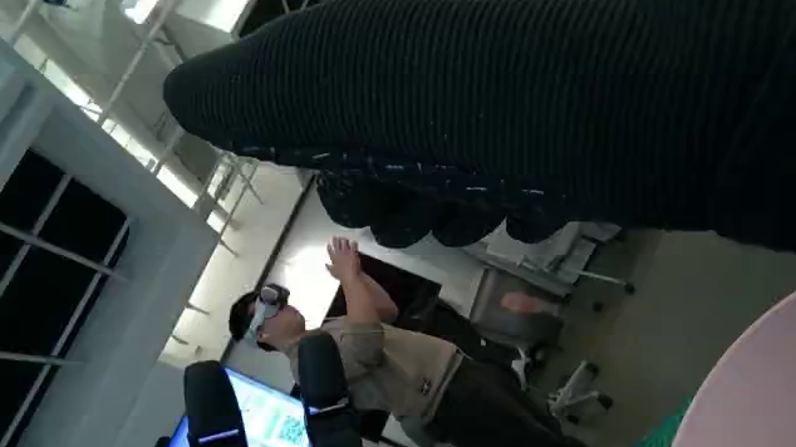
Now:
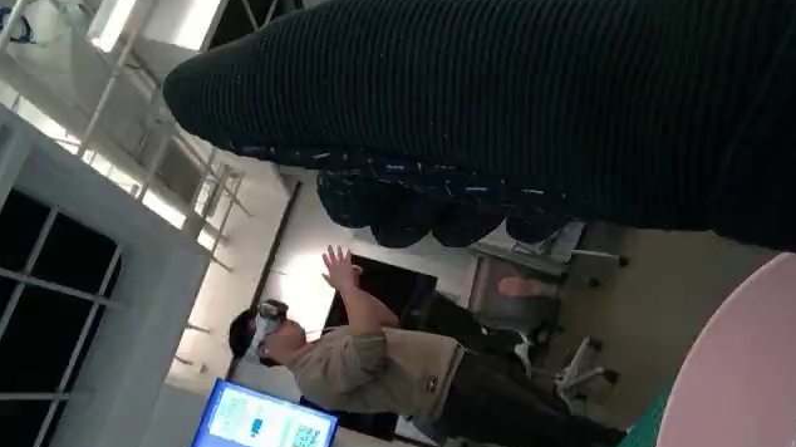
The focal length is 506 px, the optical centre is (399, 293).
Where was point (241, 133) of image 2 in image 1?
on the gripper
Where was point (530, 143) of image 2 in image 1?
on the gripper
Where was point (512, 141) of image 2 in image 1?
on the gripper
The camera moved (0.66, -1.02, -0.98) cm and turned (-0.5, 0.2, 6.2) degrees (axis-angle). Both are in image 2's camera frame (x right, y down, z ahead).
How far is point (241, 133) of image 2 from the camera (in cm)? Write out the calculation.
Same point in image 1: it moves with the camera, so can't triangulate
Estimated depth ~ 8.7 cm
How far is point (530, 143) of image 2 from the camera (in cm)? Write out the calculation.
Same point in image 1: it moves with the camera, so can't triangulate
Estimated depth ~ 6.9 cm
